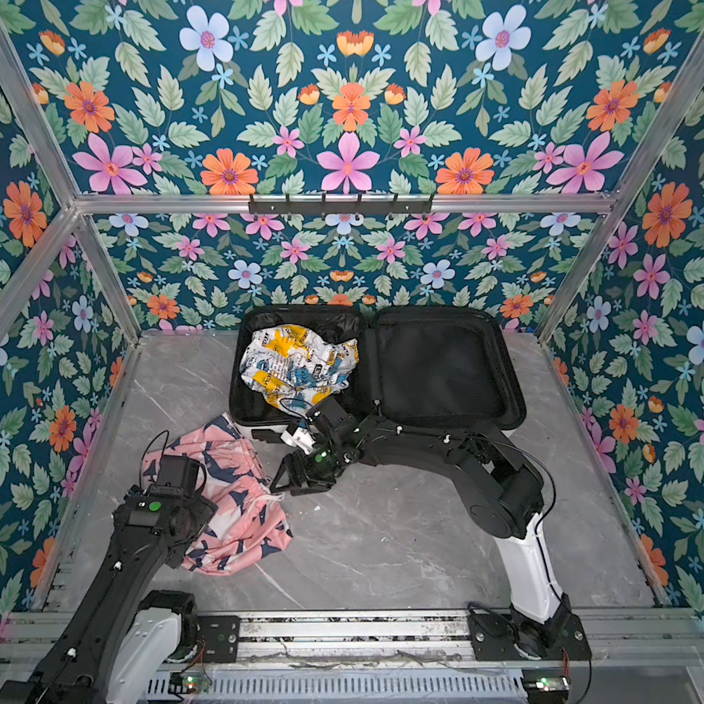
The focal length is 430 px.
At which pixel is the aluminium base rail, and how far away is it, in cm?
(618, 635), 76.4 cm
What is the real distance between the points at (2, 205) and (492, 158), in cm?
94.1
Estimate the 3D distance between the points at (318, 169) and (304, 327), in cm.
38.3
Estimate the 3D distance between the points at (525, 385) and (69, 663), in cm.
107.3
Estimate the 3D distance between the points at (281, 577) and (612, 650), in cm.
58.8
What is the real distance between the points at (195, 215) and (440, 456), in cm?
76.8
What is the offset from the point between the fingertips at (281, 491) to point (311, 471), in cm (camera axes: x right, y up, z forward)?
6.3, 5.6, -6.2
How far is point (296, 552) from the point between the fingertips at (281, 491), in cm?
12.0
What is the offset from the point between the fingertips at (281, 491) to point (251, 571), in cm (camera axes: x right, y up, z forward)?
-5.1, -12.8, -7.7
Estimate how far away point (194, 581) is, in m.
0.819
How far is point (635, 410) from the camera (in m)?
0.926
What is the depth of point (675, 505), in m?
0.827
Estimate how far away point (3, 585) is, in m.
0.773
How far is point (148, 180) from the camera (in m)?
0.919
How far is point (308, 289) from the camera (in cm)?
114.8
